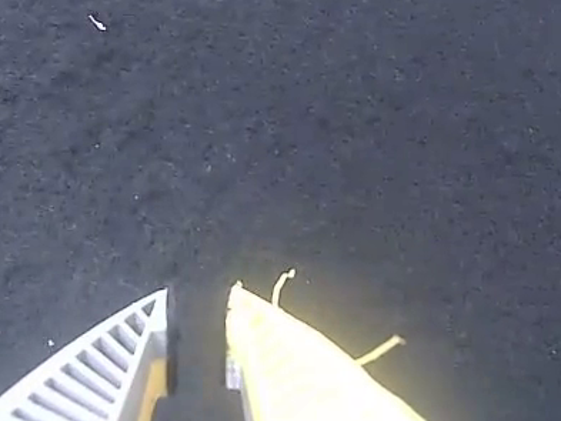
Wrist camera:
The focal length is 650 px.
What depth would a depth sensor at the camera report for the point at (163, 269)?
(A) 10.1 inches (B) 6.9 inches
(B) 6.9 inches
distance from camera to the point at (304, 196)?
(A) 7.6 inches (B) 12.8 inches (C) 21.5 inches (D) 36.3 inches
(A) 7.6 inches
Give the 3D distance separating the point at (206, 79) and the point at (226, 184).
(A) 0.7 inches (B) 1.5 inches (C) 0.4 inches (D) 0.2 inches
(B) 1.5 inches
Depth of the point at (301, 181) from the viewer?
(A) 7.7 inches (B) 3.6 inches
(A) 7.7 inches
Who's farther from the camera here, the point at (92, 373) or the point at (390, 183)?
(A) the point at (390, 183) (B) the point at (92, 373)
(A) the point at (390, 183)
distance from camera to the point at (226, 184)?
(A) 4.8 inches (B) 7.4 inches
(B) 7.4 inches
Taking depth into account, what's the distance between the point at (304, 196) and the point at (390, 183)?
1.1 inches
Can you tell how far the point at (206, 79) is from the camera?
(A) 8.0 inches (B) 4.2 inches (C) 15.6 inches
(A) 8.0 inches
